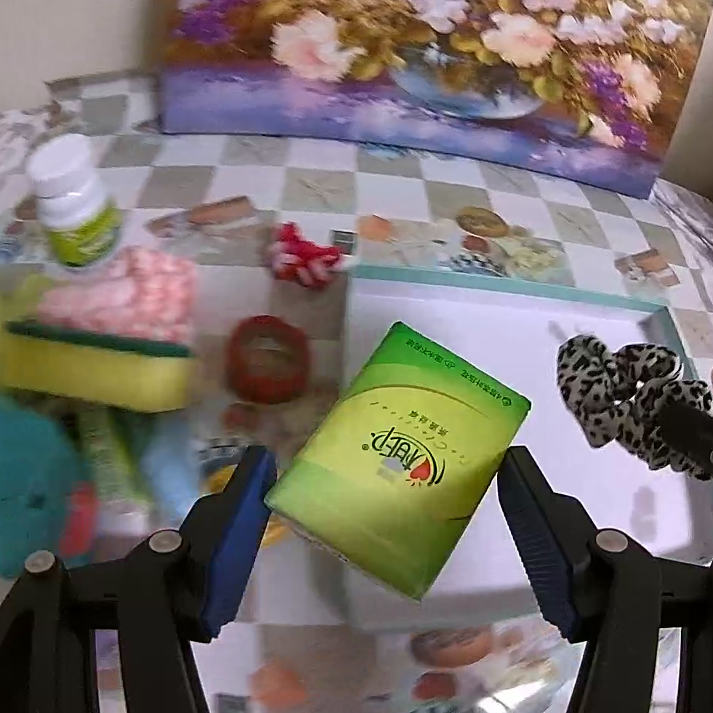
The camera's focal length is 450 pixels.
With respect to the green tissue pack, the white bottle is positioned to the left in the frame.
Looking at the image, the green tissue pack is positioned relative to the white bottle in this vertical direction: down.
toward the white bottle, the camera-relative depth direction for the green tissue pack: farther
